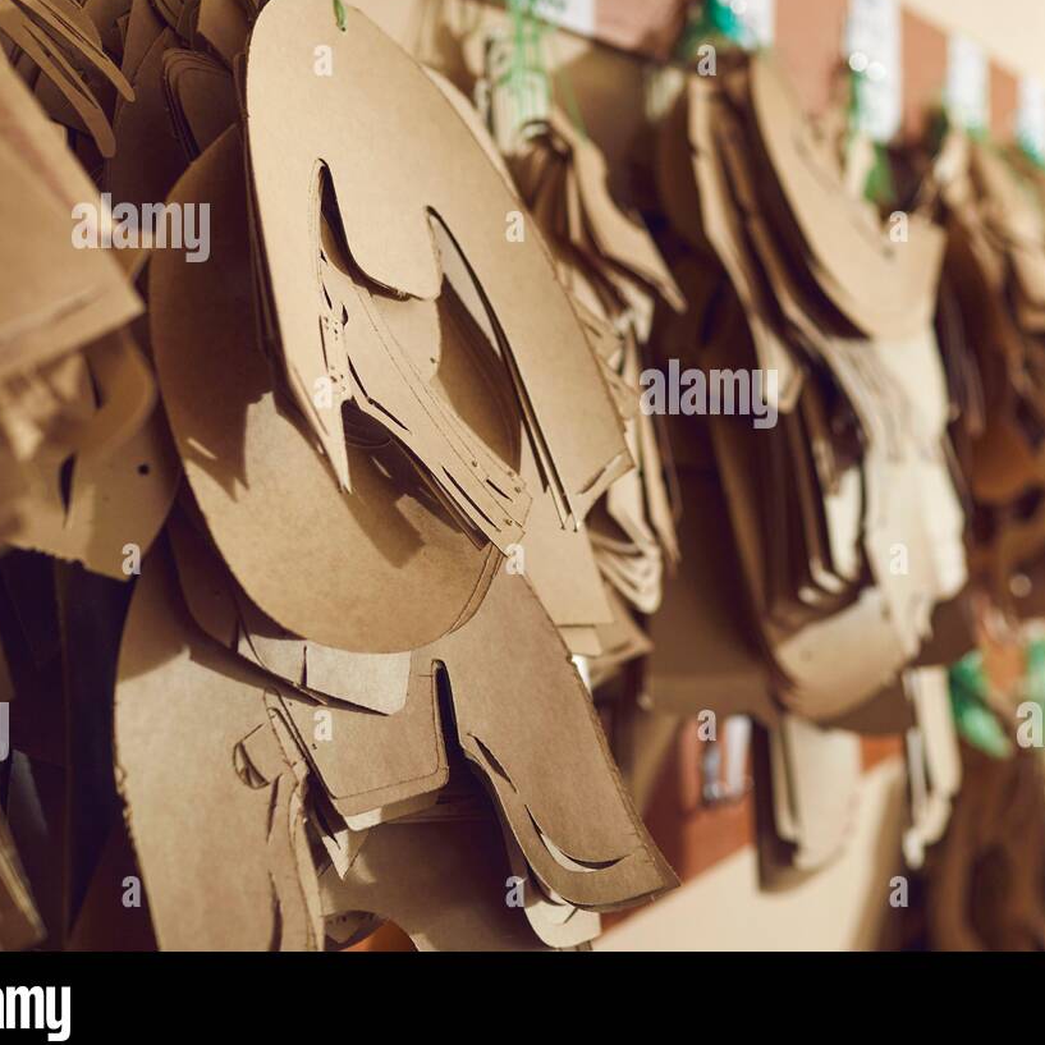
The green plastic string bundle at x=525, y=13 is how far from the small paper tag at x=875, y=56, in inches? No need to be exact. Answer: 21 in
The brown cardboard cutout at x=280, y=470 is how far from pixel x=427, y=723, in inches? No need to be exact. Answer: 6 in
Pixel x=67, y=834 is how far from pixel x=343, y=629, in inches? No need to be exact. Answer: 7 in
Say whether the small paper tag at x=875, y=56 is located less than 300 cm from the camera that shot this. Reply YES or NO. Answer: YES
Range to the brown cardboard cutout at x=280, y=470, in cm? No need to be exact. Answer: 109 cm
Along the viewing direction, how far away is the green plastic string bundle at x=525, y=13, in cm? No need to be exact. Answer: 145 cm
